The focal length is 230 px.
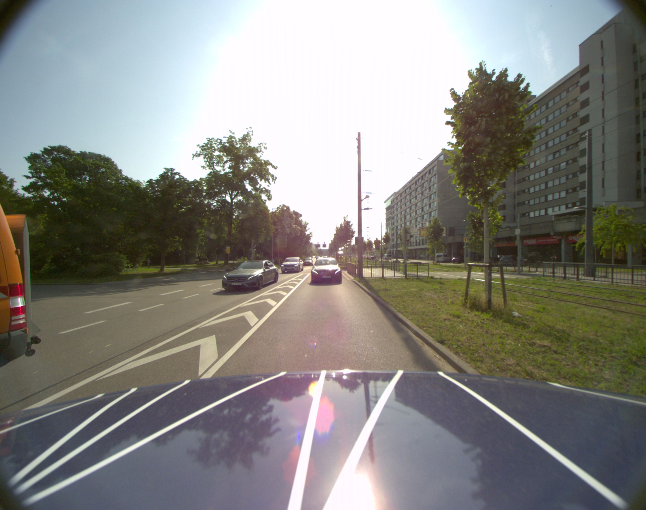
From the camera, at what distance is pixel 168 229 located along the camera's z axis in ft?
80.3

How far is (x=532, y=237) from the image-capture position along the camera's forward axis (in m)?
38.5

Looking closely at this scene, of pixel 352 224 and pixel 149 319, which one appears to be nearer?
pixel 149 319

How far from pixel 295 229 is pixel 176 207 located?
22451 mm

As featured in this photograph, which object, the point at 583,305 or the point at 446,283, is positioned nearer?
the point at 583,305

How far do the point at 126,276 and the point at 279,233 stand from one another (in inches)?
1066

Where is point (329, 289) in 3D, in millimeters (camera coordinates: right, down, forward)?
(269, 1567, 11215)

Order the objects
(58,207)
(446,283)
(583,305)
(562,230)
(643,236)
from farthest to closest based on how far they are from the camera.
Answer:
(562,230)
(643,236)
(58,207)
(446,283)
(583,305)

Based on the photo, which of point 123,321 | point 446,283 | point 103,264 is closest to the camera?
point 123,321

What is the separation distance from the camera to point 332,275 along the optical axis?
13.4 m

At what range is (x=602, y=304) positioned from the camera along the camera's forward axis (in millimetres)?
7392

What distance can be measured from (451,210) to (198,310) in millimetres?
77509

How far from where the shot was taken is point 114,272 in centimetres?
2110

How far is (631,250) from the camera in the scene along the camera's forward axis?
903 inches

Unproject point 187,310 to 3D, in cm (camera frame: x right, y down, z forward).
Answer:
(-453, 176, 751)

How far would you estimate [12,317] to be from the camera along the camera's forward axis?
279 centimetres

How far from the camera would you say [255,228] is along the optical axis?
28.9 metres

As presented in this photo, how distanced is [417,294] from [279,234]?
39345 mm

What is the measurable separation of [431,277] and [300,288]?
8325 millimetres

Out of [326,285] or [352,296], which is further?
[326,285]

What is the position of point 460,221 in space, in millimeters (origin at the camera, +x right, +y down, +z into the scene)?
(41912, -11117, 69725)

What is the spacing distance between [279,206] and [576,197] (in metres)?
55.8

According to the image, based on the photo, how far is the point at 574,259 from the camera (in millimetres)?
37035
